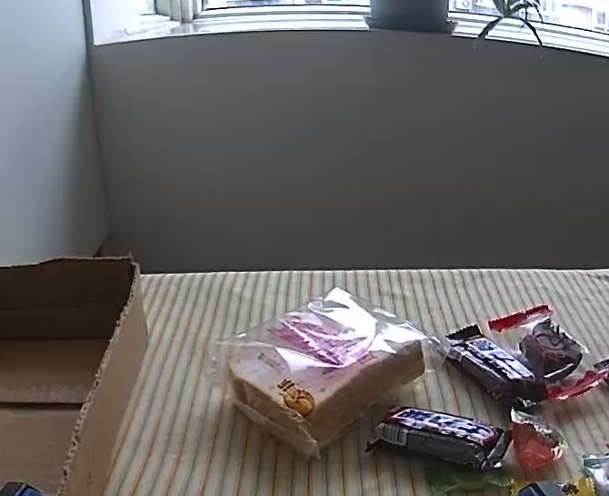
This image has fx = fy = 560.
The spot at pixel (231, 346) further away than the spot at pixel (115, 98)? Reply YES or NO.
NO
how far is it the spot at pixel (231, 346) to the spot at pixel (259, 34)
Around 59.7 centimetres, point to point.
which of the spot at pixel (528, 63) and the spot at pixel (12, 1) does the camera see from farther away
I think the spot at pixel (528, 63).
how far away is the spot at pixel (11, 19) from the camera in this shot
The camera is 54.3 centimetres from the spot at pixel (11, 19).
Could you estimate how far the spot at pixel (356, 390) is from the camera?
30.0 centimetres.
